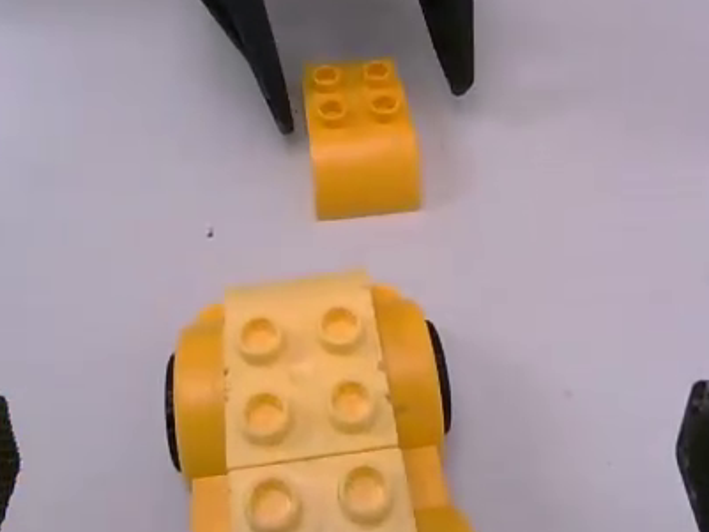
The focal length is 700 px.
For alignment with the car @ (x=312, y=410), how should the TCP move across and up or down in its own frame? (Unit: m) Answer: Move the gripper 0.006 m left and 0.025 m down.
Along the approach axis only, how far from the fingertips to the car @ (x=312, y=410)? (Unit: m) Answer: That'd be 0.028 m.
